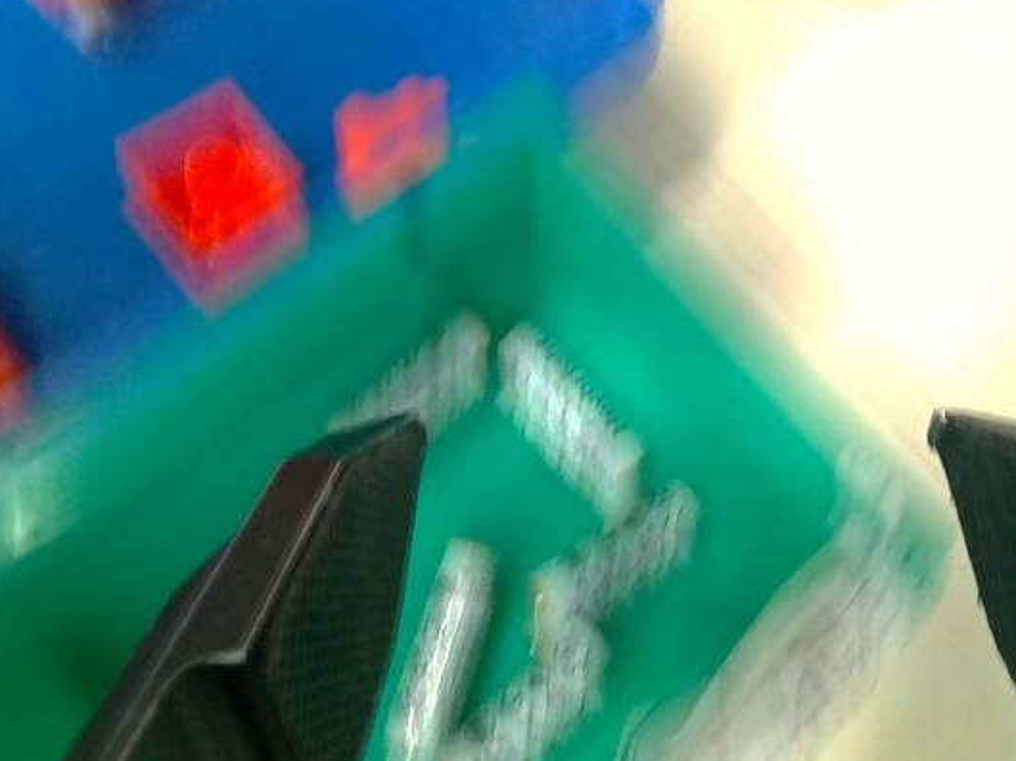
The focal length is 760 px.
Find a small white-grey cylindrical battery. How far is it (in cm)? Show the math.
Pixel: (443, 654)
Opposite edges: (409, 660), (469, 680)
Size in pixels = √((469 − 409)² + (680 − 660)²) = 63 px
Actual size ≈ 1.5 cm
Depth = focal length × actual size / size in pixels = 760 × 1.5 / 63 = 18.1 cm
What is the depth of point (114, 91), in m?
0.204
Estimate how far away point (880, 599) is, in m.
0.154
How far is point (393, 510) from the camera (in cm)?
8.6
